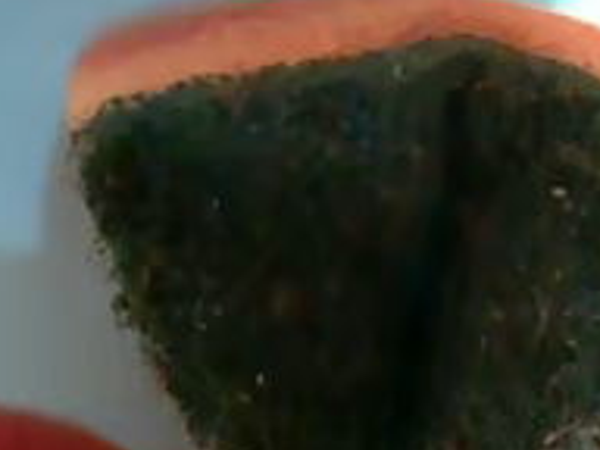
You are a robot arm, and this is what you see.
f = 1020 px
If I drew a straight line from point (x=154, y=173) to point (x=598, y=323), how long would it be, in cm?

roughly 3 cm

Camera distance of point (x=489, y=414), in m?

Roughly 0.07 m.

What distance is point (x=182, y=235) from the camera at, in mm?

Estimated at 71 mm.

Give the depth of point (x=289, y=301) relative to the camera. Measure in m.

Around 0.07 m.

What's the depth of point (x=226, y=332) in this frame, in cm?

7 cm, roughly.

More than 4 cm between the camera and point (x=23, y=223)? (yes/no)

yes

